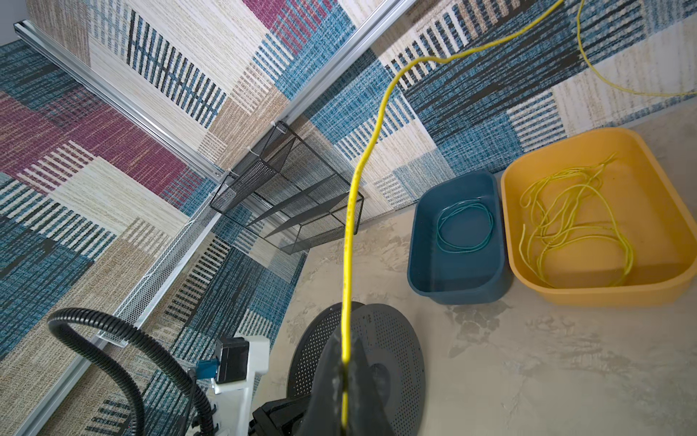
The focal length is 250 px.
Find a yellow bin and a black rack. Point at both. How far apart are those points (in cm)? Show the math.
Yellow bin: pixel (589, 276), depth ≈ 32.6 cm
Black rack: pixel (298, 189), depth ≈ 81.0 cm
Difference across the image ≈ 50.2 cm
Depth difference = 81.0 - 32.6 = 48.4 cm
Total distance = √(difference across the image² + depth difference²) = √(50.2² + 48.4²) = 69.7 cm
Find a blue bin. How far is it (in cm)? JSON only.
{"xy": [453, 277], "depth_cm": 46.2}
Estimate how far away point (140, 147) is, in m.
0.726
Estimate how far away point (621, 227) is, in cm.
33.1
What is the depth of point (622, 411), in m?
0.251
